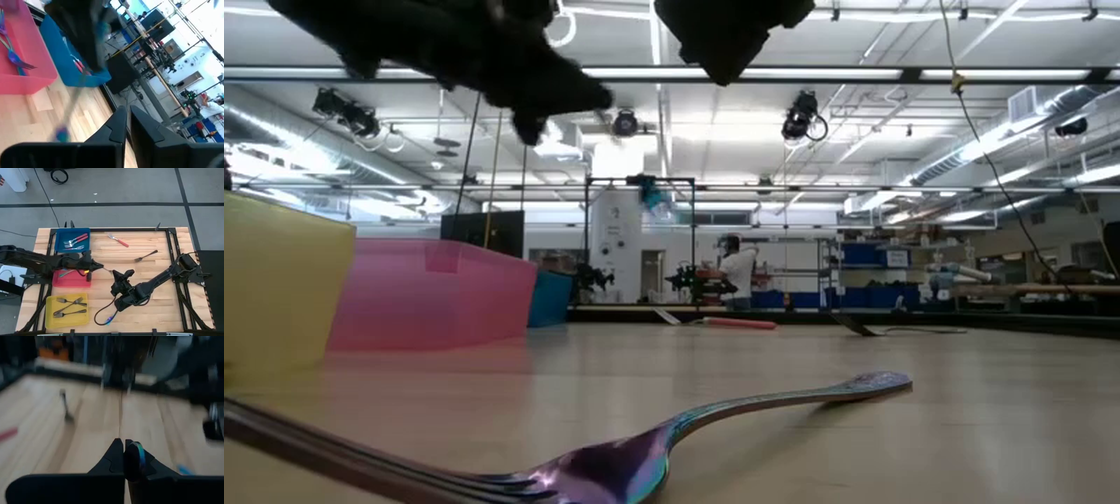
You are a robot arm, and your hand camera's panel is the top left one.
Input: Which is farther from the spot the photo was taken from, the blue fork at (x=4, y=33) or pixel (x=134, y=63)?
Output: pixel (x=134, y=63)
Input: Which is farther from the spot the photo was taken from, pixel (x=209, y=79) or pixel (x=14, y=8)?
Output: pixel (x=209, y=79)
Input: Which is farther from the spot the photo was taken from, pixel (x=60, y=64) or pixel (x=197, y=134)?
Output: pixel (x=197, y=134)
